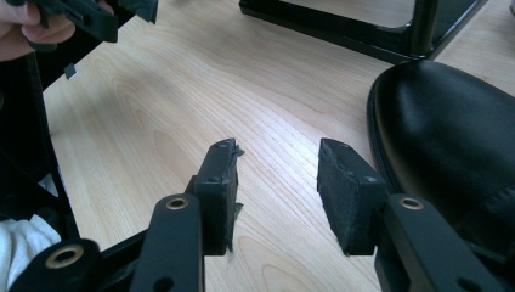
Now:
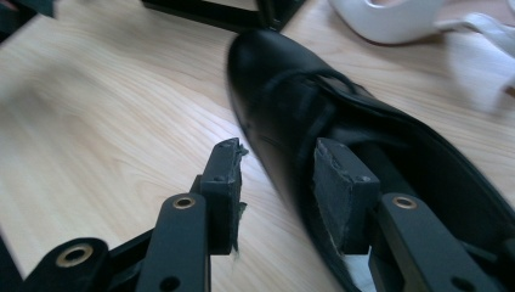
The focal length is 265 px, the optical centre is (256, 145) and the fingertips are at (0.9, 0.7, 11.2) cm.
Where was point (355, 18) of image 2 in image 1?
out of view
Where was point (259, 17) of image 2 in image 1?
[410, 44]
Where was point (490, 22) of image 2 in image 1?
out of view
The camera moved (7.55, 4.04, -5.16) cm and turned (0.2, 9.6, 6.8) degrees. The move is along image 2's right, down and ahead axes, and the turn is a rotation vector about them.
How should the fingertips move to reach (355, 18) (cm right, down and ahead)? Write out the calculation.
Match in image 1: out of view, so can't triangulate
Estimated depth ≈ 25.7 cm
Right of the camera = (x - centre x) · depth / focal length = (355 - 256) · 25.7 / 265 = 9.6 cm
Down from the camera = (y - centre y) · depth / focal length = (18 - 145) · 25.7 / 265 = -12.3 cm
From the fingertips = (right, down, depth) - fingertips = (9.6, -12.3, 25.7) - (0.9, 0.7, 11.2) = (8.7, -13.0, 14.5) cm
Between the fingers? no
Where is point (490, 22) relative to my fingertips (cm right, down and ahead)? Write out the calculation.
Match in image 1: out of view, so can't triangulate
Estimated depth ≈ 17.8 cm
Right of the camera = (x - centre x) · depth / focal length = (490 - 256) · 17.8 / 265 = 15.7 cm
Down from the camera = (y - centre y) · depth / focal length = (22 - 145) · 17.8 / 265 = -8.3 cm
From the fingertips = (right, down, depth) - fingertips = (15.7, -8.3, 17.8) - (0.9, 0.7, 11.2) = (14.8, -9.0, 6.6) cm
Between the fingers? no
